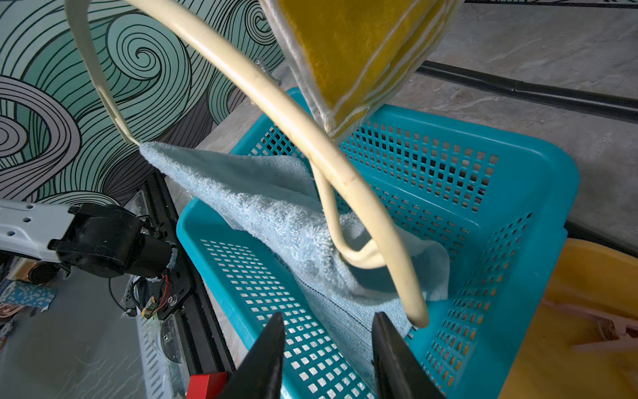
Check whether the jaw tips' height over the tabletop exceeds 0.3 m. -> no
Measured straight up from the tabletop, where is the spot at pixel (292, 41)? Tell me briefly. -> It's 0.237 m up.
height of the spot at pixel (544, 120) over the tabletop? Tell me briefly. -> It's 0.000 m up.
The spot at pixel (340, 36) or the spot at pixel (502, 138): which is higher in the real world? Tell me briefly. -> The spot at pixel (340, 36) is higher.
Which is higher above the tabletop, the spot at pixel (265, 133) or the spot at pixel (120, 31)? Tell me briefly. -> It's the spot at pixel (120, 31).
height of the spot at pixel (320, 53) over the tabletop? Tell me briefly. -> It's 0.224 m up.
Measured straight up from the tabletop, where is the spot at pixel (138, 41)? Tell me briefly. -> It's 0.202 m up.
